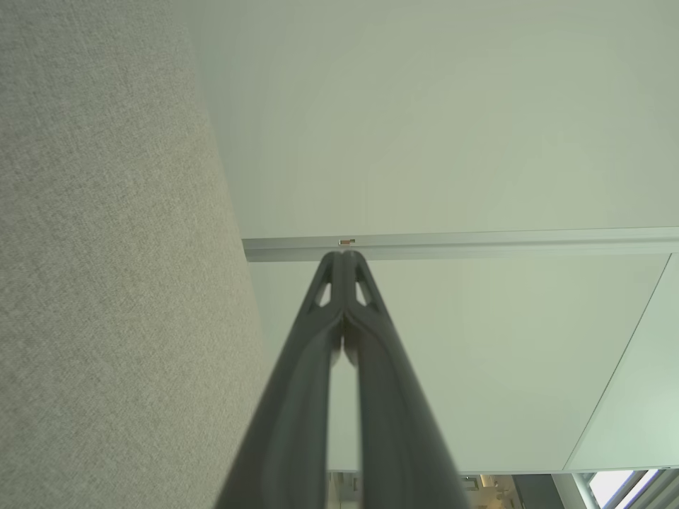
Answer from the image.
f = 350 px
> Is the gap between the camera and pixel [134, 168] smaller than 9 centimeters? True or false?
False.
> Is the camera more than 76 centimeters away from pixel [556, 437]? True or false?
True.
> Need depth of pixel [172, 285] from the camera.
Approximately 26.7 centimeters.
